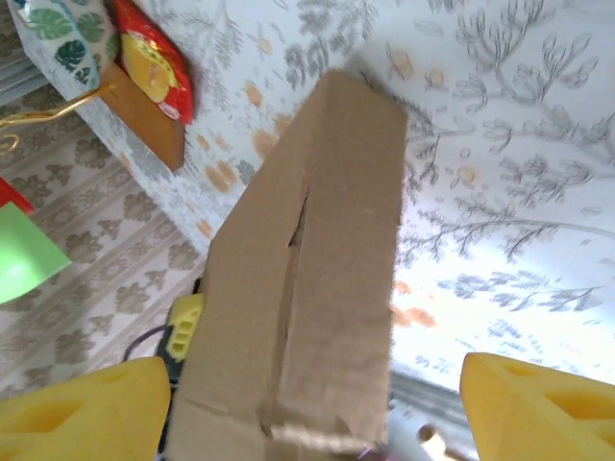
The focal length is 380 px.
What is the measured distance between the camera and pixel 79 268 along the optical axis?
0.74 m

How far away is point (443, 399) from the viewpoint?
16.75 inches

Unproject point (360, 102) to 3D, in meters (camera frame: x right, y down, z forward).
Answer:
(0.025, -0.063, 0.184)

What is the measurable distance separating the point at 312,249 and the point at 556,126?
0.11m

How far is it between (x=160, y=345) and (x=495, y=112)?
34.6cm

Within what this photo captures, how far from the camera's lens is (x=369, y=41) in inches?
7.36

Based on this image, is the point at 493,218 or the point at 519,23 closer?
the point at 519,23

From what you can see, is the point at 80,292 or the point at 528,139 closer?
the point at 528,139

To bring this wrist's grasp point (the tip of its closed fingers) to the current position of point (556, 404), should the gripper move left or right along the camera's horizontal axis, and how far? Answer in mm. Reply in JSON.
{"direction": "right", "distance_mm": 46}

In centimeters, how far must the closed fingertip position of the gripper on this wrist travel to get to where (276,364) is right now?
3.7

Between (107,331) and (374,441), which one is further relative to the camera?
(107,331)

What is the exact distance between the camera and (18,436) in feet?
0.20

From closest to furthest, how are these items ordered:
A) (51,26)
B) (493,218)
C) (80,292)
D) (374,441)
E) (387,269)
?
(374,441) → (387,269) → (493,218) → (51,26) → (80,292)

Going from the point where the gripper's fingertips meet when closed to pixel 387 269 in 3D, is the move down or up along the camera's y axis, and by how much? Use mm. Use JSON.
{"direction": "up", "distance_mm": 19}

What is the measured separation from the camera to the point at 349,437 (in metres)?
0.13

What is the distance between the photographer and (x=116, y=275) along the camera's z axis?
0.77 metres

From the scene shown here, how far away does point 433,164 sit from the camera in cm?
21.2

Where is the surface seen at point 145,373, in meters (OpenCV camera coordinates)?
(-0.036, 0.031, 0.081)

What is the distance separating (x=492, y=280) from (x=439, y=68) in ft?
0.47

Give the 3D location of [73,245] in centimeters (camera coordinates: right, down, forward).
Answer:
(-46.9, 3.0, 73.6)

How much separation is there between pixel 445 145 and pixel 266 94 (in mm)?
138

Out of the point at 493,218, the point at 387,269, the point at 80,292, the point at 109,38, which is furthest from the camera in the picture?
the point at 80,292

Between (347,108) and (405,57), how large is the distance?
0.125ft

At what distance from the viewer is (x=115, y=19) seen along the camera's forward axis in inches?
12.42

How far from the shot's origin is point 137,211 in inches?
31.41

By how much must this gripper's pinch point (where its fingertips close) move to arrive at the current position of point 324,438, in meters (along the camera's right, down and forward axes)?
(0.004, 0.035, 0.034)

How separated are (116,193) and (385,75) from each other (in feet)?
2.42
